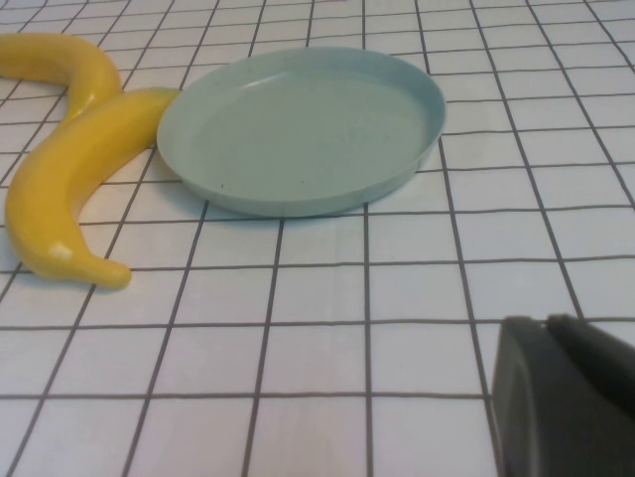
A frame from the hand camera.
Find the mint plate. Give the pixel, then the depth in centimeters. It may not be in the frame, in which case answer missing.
(297, 128), 40.9 centimetres
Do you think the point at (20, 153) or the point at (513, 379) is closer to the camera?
the point at (513, 379)
